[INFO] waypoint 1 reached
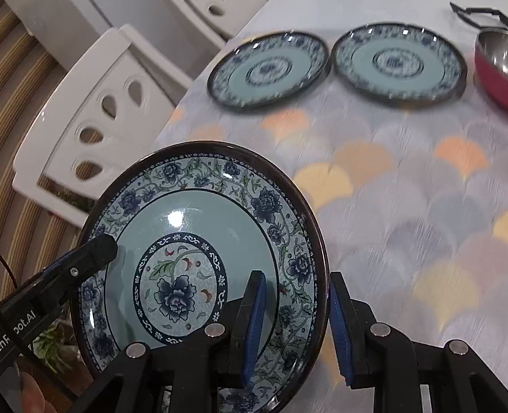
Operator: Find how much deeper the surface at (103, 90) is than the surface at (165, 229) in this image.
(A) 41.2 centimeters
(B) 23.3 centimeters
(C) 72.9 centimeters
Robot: (B)
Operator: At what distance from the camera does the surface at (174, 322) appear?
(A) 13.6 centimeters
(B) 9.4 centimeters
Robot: (A)
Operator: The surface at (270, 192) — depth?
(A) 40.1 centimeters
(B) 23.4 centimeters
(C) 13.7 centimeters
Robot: (C)
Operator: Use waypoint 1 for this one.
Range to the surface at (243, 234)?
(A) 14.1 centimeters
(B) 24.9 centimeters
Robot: (A)
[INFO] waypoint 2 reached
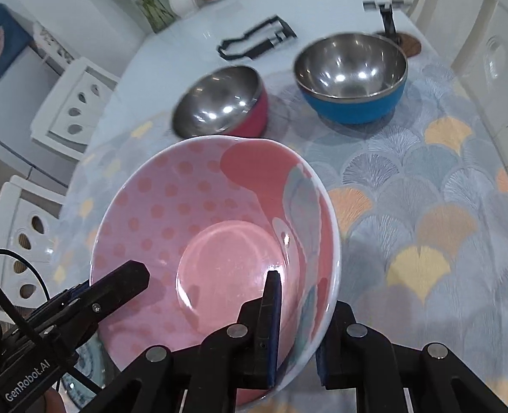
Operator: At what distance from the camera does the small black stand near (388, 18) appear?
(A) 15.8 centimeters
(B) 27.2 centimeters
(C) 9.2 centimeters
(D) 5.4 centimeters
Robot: (B)
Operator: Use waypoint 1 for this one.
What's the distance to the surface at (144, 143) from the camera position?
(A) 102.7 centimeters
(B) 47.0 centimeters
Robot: (B)
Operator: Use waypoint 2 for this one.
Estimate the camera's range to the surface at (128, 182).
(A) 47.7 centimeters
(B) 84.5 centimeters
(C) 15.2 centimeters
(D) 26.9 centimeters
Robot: (C)
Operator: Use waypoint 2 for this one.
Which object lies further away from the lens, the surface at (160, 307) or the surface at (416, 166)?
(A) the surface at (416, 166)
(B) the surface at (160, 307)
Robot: (A)
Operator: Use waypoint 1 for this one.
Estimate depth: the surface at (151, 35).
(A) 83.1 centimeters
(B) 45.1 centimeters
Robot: (A)
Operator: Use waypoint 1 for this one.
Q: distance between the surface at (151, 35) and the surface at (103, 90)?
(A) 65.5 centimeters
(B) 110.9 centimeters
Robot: (A)
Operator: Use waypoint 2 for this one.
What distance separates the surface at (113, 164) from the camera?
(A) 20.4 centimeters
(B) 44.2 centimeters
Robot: (B)
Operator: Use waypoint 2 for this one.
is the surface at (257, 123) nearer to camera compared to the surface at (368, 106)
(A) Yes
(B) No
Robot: (B)
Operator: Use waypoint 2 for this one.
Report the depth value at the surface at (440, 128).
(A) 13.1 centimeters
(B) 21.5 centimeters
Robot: (B)
